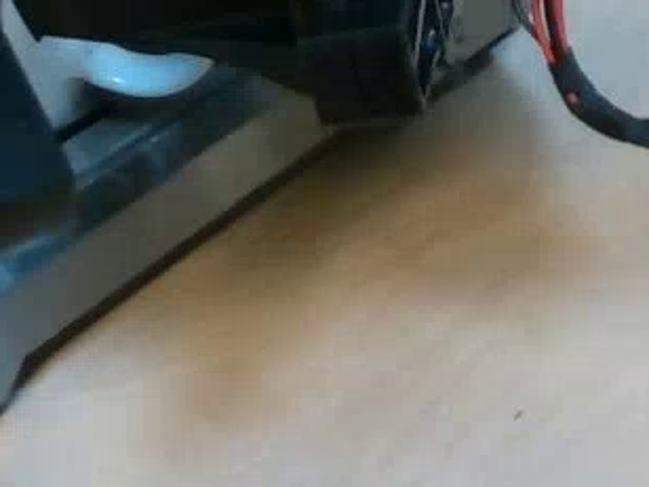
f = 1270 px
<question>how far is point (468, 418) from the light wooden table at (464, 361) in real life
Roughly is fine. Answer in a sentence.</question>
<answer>In the real scene, the light wooden table at (464, 361) and point (468, 418) are separated by 2 centimetres, point to point.</answer>
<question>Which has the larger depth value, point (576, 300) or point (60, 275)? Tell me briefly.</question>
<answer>For point (576, 300) versus point (60, 275), the deeper object is point (576, 300).</answer>
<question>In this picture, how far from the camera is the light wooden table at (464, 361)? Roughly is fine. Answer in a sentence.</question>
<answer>From the lens, the light wooden table at (464, 361) is about 39 centimetres away.</answer>
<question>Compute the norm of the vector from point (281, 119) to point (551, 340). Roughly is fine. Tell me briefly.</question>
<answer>Between point (281, 119) and point (551, 340), the distance is 11 centimetres.</answer>
